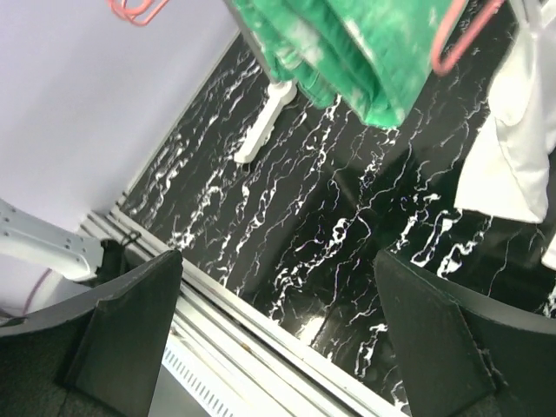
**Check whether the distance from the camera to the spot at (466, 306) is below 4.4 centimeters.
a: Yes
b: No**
b

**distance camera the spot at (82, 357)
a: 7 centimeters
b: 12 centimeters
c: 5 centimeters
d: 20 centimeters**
a

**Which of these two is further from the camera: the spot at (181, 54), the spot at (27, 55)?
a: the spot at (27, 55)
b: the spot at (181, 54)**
b

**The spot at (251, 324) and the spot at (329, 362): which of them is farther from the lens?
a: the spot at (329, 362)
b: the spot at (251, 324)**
b

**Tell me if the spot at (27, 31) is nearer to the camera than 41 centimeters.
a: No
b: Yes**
a

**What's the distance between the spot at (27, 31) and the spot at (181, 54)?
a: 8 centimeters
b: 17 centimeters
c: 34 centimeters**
c

